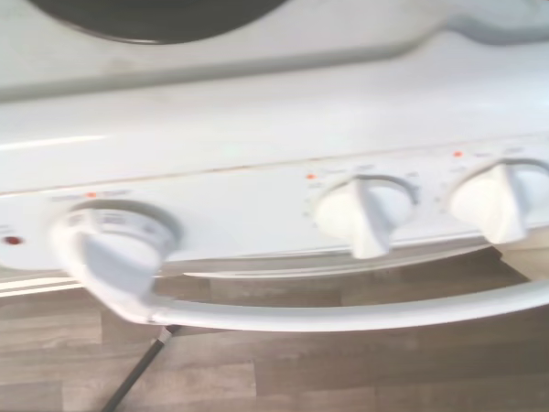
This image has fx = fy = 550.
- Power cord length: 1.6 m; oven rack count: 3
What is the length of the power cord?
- The power cord is 1.6 m long.
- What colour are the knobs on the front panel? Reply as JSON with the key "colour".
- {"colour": "white"}
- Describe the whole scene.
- The view looks down at the front of a white stove, with part of a dark burner at the top and three control knobs along the front panel. A curved oven handle runs below the knobs. Beneath it is a floor with a wood-plank look, and a thin dark rod is visible at the lower left.
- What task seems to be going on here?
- The camera is being held over the front of a stove, perhaps to work its knobs or oven door, but no clear action is visible.
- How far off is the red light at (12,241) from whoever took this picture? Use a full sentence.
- The z-distance from the camera to the red light at (12,241) is 29.9 cm.
